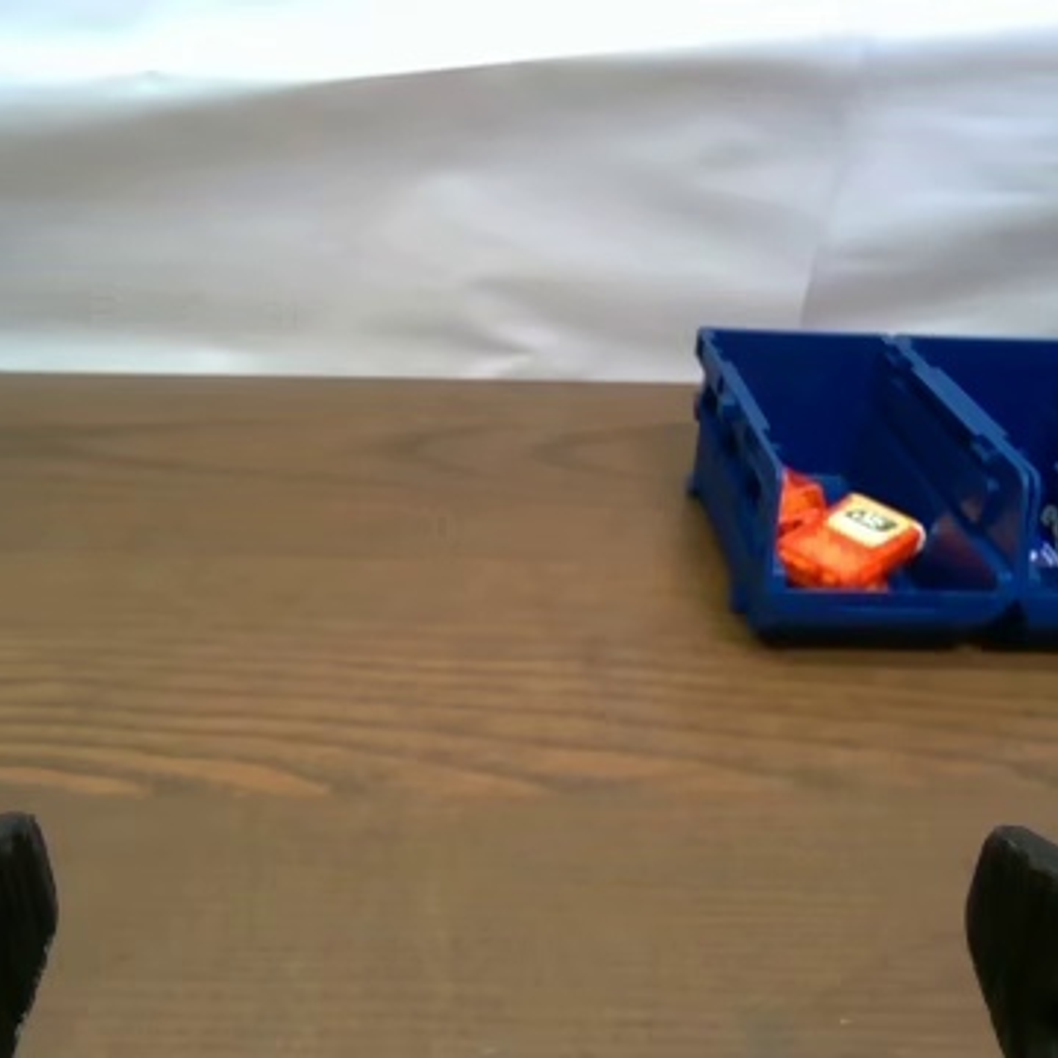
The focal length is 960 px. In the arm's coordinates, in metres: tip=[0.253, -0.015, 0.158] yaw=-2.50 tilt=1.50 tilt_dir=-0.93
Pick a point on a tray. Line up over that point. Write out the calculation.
Tray: pixel (862, 612)
Where the gripper would land: below the picture
Gap right in the picture ≈ 0.136 m
Gap up in the picture ≈ 0.252 m
Picture right, in the arm's axes = (cos(yaw), sin(yaw)) = (cos(-2.50), sin(-2.50)) = (-0.801, -0.598)
Picture up, in the arm's axes = (-sin(yaw), cos(yaw)) = (0.598, -0.801)
Move = gap right * picture right + gap up * picture up = 0.136 * (-0.801, -0.598) + 0.252 * (0.598, -0.801) = (0.042, -0.283) m
New position = tip + move = (0.253, -0.015) + (0.042, -0.283) = (0.295, -0.298) m
Length of the move = sqrt(0.042^2 + (-0.283)^2) = 0.286 m
Already lined up (within 0.02 m)? 0.286 >= 0.02, so no
